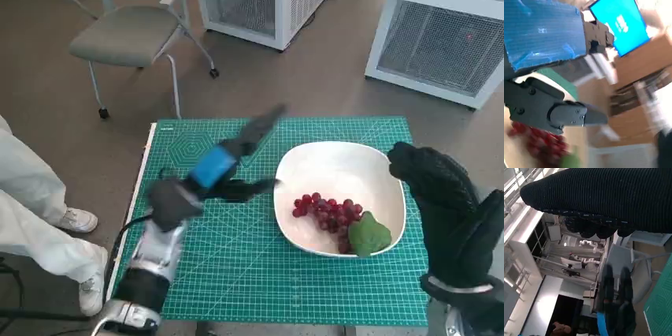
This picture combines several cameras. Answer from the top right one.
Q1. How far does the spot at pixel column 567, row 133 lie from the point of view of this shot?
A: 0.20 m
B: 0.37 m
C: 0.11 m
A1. B

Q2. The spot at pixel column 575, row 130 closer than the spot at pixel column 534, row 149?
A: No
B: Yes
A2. A

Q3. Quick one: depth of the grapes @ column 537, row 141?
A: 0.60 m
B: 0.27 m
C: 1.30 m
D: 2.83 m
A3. B

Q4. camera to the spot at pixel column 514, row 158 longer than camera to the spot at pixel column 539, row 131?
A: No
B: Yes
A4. A

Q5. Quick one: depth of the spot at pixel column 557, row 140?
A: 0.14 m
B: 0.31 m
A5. B

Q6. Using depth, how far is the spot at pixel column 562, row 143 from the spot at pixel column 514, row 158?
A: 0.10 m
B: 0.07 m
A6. A

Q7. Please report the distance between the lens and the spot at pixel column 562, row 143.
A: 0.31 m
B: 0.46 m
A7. A

